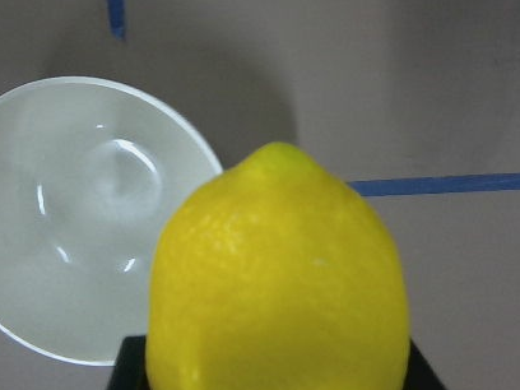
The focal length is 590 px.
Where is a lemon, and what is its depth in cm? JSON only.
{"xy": [278, 339], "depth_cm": 12.6}
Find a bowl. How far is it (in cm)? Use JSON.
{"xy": [66, 177], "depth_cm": 36.0}
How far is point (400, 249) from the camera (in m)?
0.353
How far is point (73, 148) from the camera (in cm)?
35.3
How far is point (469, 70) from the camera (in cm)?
32.5
